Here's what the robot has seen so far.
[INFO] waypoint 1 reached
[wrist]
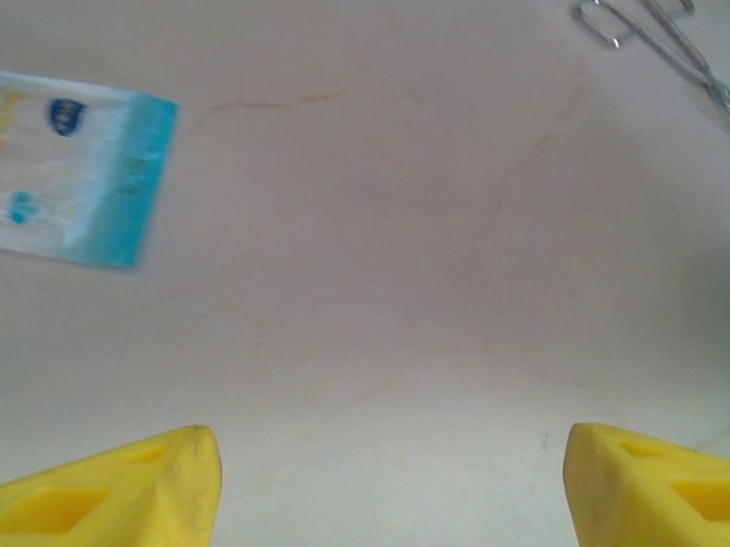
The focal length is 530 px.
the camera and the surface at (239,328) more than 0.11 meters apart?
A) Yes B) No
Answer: A
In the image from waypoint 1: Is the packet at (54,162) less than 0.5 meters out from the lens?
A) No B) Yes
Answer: B
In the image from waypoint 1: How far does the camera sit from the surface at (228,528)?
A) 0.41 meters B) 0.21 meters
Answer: B
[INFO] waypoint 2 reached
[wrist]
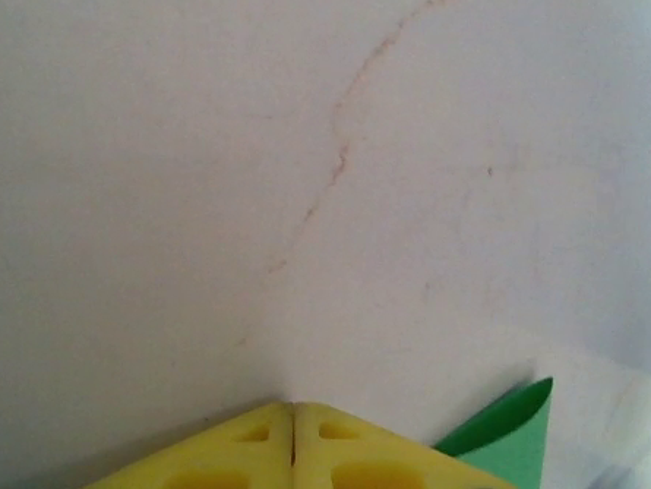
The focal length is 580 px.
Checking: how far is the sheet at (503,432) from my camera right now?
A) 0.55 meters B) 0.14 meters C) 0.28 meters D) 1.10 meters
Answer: B
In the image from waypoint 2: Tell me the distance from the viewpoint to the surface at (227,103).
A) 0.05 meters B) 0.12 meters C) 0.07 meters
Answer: C
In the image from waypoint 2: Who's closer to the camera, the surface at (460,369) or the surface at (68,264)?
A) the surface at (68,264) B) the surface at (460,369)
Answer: A
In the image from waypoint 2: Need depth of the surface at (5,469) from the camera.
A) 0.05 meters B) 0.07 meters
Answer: B
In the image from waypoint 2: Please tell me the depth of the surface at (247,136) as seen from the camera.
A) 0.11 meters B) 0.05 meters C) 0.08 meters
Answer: C
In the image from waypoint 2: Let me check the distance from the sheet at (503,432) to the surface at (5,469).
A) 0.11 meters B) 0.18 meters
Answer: A
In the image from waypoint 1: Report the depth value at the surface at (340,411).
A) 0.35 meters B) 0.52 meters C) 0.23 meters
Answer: C
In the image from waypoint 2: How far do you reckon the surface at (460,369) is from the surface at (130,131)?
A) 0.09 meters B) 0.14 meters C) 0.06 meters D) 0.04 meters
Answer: A
